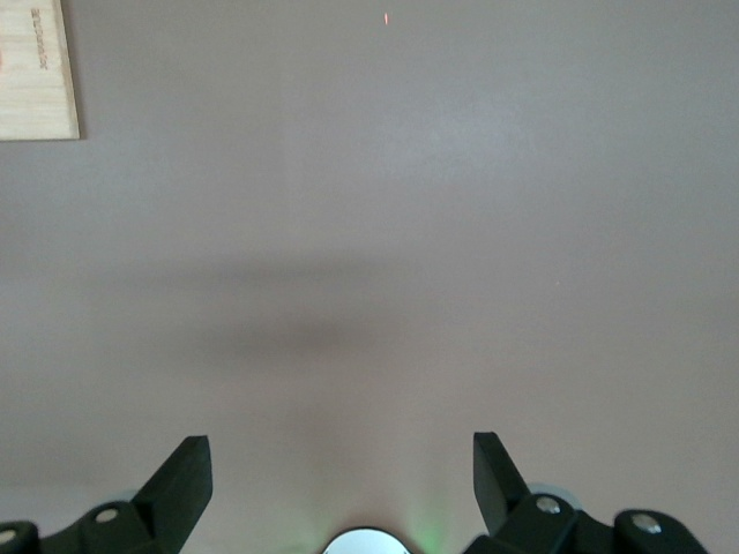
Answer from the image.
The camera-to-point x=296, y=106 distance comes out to 58 cm.
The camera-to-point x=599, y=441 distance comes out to 66 cm.
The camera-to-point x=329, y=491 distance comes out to 70 cm.
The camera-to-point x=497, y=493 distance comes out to 12 cm.
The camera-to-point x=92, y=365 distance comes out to 67 cm.
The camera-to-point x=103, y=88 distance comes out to 58 cm.
